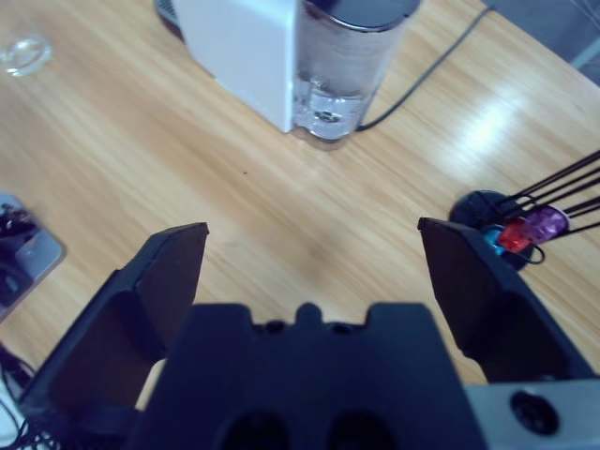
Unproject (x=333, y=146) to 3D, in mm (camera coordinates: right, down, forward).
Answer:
(32, -116, 354)

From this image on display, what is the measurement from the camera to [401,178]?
361 mm

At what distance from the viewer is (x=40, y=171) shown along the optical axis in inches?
12.67

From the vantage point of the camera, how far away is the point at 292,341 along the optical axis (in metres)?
0.05

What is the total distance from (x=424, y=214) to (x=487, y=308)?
0.30 m

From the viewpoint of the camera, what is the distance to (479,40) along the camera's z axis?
43.4 centimetres

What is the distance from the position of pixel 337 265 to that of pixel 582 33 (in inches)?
99.51

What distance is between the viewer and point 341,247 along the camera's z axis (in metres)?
0.33

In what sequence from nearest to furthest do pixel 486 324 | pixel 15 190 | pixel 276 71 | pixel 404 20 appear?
pixel 486 324, pixel 404 20, pixel 276 71, pixel 15 190

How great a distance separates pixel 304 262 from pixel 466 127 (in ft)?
0.98

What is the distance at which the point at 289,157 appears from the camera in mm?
355

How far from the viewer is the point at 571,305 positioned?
13.27 inches

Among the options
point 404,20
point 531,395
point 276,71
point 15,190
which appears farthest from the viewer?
point 15,190

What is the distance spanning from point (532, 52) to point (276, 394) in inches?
24.86

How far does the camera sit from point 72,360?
0.06 meters

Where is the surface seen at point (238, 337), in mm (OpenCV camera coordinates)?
(-13, 19, 54)

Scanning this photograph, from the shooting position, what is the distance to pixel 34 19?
14.84 inches

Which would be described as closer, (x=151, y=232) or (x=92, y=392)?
(x=92, y=392)

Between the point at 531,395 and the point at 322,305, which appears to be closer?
the point at 531,395

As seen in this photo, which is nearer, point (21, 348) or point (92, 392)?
point (92, 392)

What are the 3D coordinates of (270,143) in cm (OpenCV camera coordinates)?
(-4.8, -12.1, 35.7)

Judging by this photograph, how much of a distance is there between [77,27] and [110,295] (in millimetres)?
520

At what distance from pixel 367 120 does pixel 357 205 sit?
126 mm
